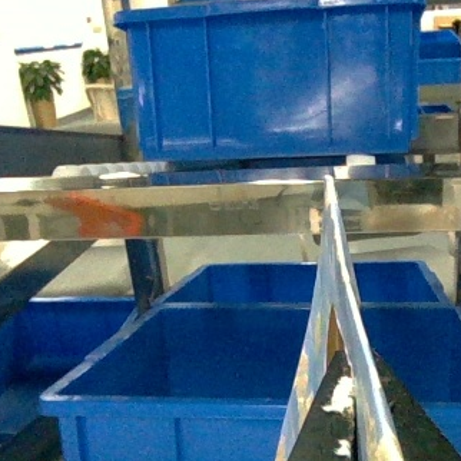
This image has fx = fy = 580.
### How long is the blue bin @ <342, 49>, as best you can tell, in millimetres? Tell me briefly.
The maximum extent of the blue bin @ <342, 49> is roughly 322 mm.

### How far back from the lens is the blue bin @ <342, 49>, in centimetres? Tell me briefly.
From the lens, the blue bin @ <342, 49> is about 63.1 cm away.

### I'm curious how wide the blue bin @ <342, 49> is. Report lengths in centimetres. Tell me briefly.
The breadth of the blue bin @ <342, 49> is about 16.8 cm.

